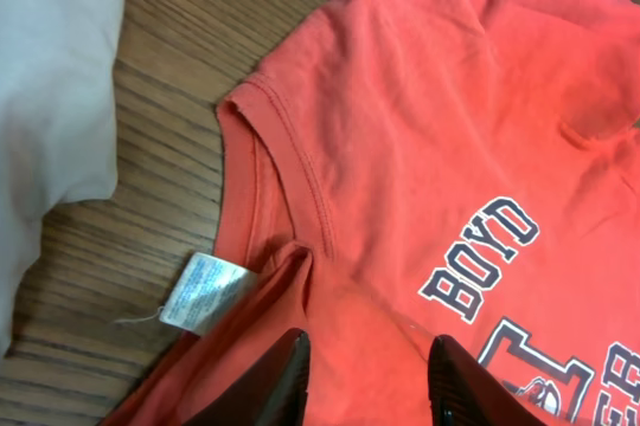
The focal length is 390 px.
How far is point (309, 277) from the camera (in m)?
0.188
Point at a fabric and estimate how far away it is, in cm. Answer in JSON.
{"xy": [53, 36], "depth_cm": 11.5}
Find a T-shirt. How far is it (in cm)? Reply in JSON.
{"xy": [440, 155], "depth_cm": 23.1}
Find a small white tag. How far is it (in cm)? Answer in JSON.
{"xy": [217, 282], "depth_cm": 16.7}
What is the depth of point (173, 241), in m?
0.164
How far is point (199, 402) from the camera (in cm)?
15.4
